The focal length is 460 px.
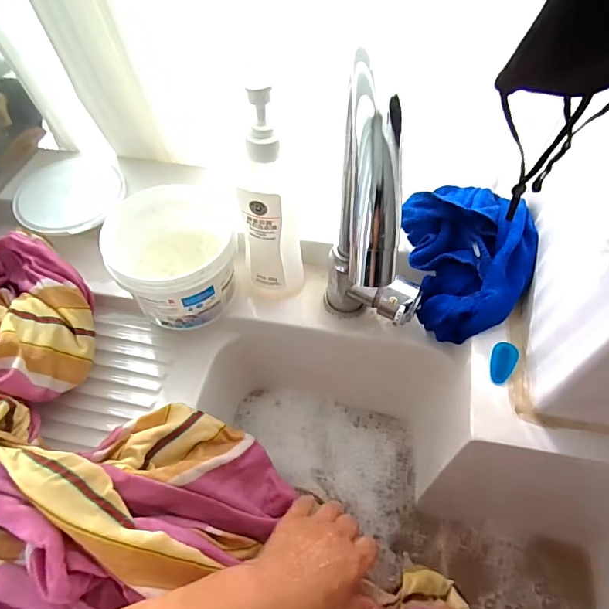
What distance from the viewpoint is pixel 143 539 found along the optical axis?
0.34m

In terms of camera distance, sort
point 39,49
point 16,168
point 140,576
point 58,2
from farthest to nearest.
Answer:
point 16,168
point 39,49
point 58,2
point 140,576

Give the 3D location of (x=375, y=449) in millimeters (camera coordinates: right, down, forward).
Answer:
(83, 168, 531)

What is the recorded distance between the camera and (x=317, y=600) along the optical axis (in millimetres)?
332

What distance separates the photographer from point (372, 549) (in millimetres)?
398

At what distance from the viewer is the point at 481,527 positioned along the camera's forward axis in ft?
1.67

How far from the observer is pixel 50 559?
1.018 ft

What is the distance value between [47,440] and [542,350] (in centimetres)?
45.0

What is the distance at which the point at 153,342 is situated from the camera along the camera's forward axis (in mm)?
497

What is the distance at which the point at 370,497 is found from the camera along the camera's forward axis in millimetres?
505

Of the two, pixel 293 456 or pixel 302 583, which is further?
pixel 293 456

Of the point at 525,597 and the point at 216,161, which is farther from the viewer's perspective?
the point at 216,161

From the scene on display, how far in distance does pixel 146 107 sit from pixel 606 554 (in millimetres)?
680

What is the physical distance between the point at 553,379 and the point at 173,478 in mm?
317

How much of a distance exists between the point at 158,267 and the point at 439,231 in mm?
302

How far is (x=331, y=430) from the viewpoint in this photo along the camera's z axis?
0.54 m

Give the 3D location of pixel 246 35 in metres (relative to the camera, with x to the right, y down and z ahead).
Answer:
(-0.064, -0.296, 0.511)

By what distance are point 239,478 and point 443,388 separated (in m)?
0.23

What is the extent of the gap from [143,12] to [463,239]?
15.07 inches

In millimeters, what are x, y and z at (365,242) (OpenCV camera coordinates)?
(28, -29, 212)

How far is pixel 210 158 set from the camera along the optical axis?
0.58 m

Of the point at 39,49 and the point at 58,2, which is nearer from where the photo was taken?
the point at 58,2

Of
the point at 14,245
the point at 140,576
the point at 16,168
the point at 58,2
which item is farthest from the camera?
the point at 16,168
